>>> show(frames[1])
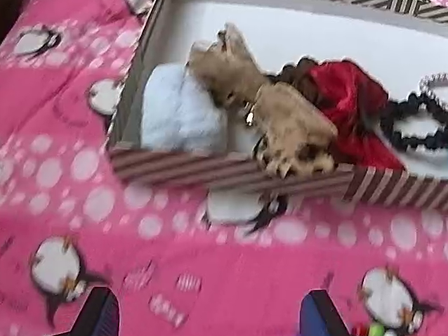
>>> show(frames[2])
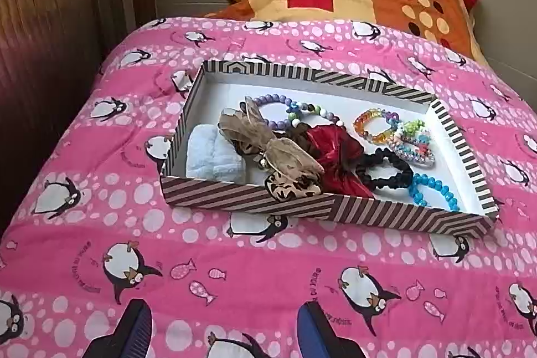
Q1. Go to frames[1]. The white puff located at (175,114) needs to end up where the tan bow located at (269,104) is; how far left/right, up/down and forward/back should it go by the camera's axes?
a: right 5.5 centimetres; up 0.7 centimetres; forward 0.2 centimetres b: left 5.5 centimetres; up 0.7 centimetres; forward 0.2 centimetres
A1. a: right 5.5 centimetres; up 0.7 centimetres; forward 0.2 centimetres

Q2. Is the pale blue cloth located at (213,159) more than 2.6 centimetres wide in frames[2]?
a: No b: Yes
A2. b: Yes

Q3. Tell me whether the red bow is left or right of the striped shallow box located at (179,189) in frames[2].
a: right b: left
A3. a: right

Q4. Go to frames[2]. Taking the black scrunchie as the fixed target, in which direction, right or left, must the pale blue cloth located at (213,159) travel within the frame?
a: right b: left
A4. a: right

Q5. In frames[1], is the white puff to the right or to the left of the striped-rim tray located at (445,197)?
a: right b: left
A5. b: left

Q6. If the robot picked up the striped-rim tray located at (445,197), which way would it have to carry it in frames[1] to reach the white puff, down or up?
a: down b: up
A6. b: up

